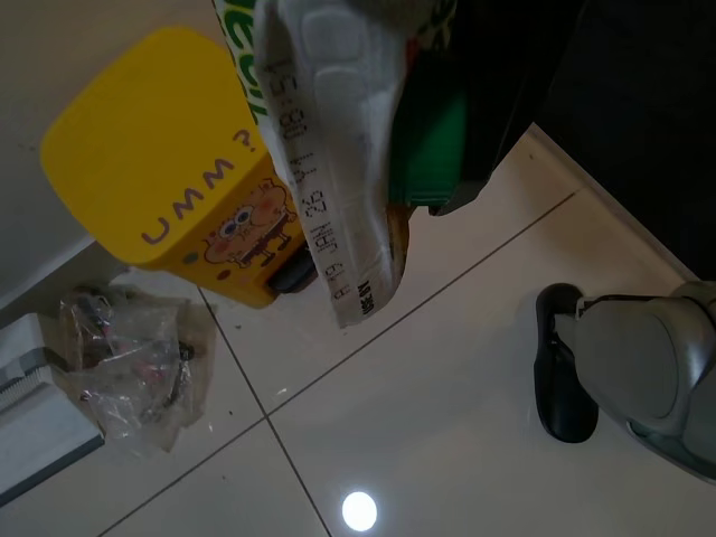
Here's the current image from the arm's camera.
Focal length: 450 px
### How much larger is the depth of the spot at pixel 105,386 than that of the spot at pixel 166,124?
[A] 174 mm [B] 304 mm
[A] 174 mm

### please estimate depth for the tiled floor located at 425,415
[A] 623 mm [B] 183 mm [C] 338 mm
[A] 623 mm

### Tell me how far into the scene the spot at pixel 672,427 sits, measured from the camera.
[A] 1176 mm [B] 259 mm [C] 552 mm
[B] 259 mm

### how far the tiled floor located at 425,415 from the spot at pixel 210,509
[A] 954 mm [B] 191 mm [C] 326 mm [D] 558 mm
[C] 326 mm

